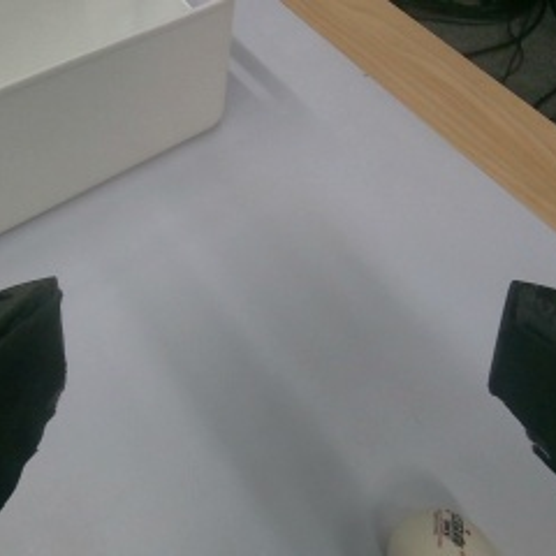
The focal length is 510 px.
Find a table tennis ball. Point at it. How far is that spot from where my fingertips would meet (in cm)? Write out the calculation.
Where the fingertips would meet: pixel (266, 306), depth ≈ 11.2 cm
Table tennis ball: pixel (434, 533), depth ≈ 19.0 cm
Forward = object depth − fingertip depth = 19.0 − 11.2 = 7.8 cm
Right of the fingertips ≈ 7.0 cm
Down from the fingertips ≈ 9.1 cm
Distance = √(forward² + right² + down²) = √(7.8² + 7.0² + 9.1²) = 13.9 cm
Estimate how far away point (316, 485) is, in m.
0.230
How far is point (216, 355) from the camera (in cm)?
25.8
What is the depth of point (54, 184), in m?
0.273
